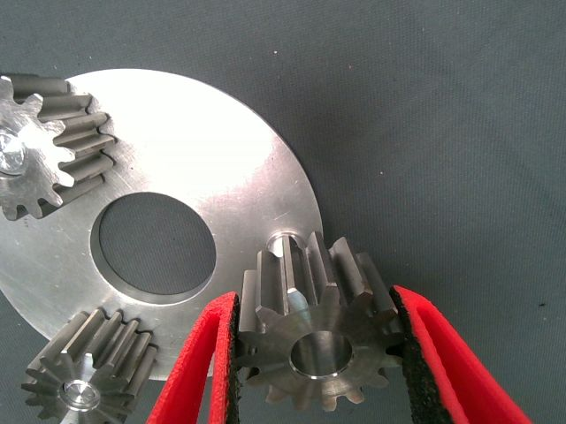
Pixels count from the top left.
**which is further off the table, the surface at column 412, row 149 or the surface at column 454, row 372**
the surface at column 454, row 372

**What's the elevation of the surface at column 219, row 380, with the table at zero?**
about 0.081 meters

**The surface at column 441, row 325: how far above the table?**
about 0.071 meters

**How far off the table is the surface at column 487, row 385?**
about 0.086 meters

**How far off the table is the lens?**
about 0.132 meters

